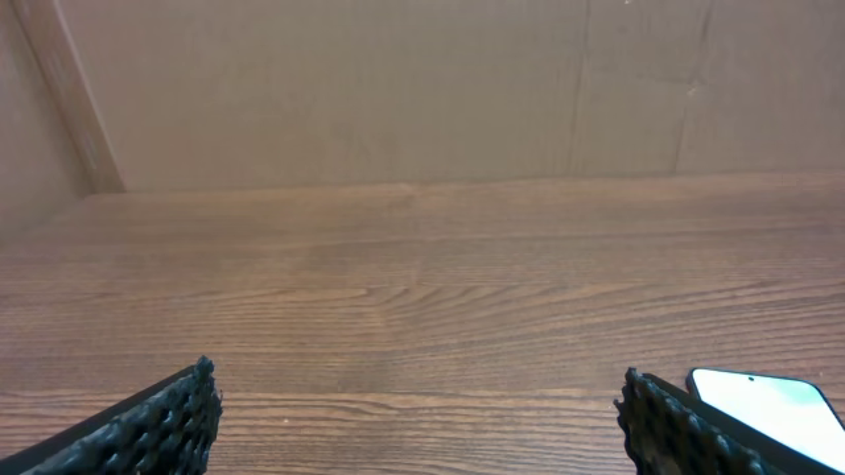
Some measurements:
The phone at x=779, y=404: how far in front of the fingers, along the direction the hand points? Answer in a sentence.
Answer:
The gripper's remaining advance to be level with the phone at x=779, y=404 is 126 mm.
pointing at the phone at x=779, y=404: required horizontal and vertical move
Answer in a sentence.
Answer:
Aligning the claw with the phone at x=779, y=404 in the gripper's own frame takes 226 mm to the right and 141 mm down.
